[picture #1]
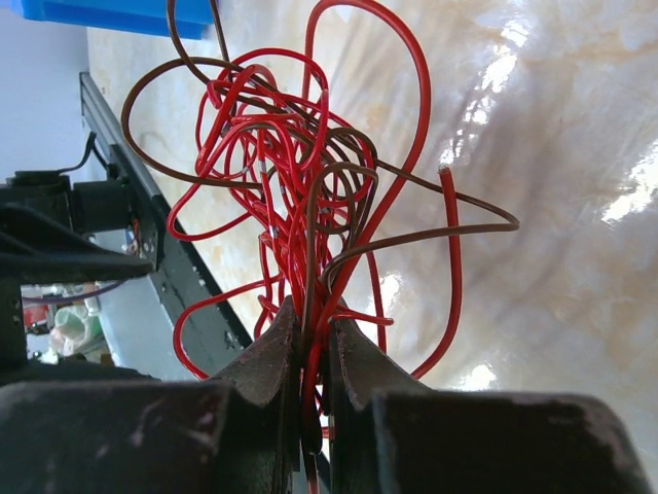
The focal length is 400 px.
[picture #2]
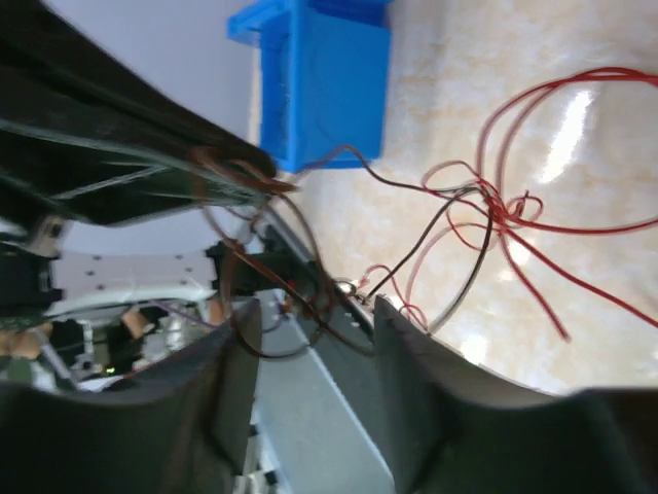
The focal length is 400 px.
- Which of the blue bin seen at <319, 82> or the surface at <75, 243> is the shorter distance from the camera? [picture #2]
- the blue bin seen at <319, 82>
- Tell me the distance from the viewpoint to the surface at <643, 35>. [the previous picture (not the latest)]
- around 104 millimeters
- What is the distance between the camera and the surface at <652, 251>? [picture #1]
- around 111 millimeters
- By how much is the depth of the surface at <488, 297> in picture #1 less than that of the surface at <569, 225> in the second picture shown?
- 118 millimeters
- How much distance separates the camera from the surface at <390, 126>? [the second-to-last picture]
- around 175 millimeters
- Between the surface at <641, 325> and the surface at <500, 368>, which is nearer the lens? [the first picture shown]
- the surface at <641, 325>
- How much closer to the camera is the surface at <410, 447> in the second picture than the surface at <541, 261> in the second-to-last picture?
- 47 millimeters
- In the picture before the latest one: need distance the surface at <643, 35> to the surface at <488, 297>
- around 91 millimeters
